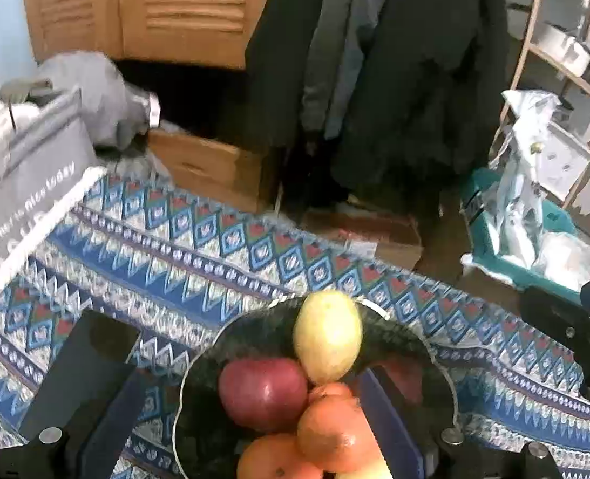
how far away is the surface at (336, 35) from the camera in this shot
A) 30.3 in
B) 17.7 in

B)

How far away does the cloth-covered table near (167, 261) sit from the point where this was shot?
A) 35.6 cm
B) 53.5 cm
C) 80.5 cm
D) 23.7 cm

A)

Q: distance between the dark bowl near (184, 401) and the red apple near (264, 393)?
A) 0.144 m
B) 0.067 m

B)

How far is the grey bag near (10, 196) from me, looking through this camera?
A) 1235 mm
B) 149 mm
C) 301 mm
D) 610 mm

C)

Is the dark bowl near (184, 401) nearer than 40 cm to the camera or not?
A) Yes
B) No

A)

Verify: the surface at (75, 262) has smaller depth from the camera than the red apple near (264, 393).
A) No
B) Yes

A)

